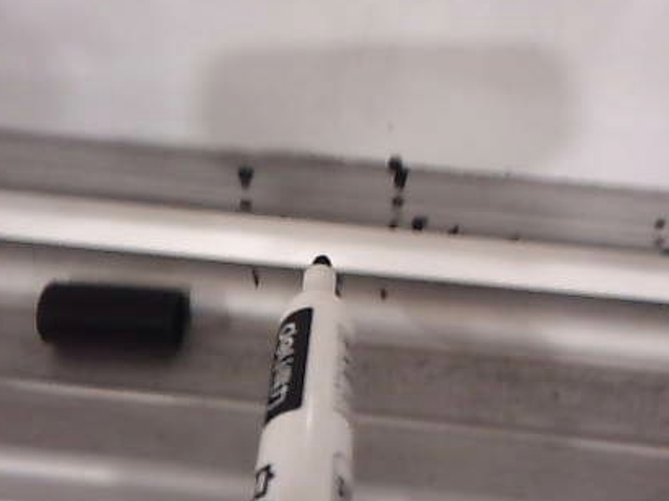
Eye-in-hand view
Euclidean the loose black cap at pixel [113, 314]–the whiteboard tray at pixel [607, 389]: 0.118 meters
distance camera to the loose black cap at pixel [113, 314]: 0.177 meters
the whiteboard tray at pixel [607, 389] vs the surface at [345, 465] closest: The surface at [345, 465]
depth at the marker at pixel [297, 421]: 0.114 meters
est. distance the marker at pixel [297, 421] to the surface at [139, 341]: 0.074 meters
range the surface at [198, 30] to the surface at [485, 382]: 0.101 meters
